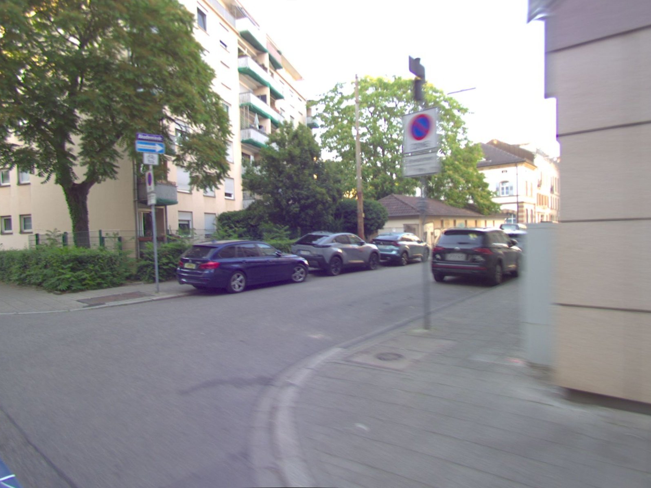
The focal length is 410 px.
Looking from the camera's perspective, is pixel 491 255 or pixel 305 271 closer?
pixel 491 255

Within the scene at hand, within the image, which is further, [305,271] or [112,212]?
[112,212]

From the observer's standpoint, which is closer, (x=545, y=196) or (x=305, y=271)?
(x=305, y=271)

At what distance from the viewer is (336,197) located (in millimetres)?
21641

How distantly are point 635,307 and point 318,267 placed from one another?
11.9m

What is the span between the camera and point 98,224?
20994 millimetres

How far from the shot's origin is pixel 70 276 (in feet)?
36.1

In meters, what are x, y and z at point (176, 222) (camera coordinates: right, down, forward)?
(-9.04, -1.28, 24.02)

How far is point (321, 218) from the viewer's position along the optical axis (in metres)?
21.8

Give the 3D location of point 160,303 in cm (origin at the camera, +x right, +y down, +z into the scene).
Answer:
(-434, 152, 1043)

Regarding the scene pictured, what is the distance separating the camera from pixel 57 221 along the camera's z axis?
21.8m

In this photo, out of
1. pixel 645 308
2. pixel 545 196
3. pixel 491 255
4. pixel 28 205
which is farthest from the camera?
pixel 545 196

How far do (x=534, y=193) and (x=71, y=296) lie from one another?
201 feet

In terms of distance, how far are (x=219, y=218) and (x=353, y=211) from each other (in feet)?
34.3

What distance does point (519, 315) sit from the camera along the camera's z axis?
24.5 ft

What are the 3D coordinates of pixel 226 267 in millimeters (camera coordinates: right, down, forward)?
(-2685, 620, 10816)

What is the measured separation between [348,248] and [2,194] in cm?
2136

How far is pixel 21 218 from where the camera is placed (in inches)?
890

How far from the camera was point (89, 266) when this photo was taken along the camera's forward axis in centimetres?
1158

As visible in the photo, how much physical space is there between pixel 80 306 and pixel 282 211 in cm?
1360

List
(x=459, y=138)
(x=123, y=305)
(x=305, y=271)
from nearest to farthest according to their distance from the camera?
(x=459, y=138)
(x=123, y=305)
(x=305, y=271)

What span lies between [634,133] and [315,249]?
40.2 feet

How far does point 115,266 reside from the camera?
12.3 m
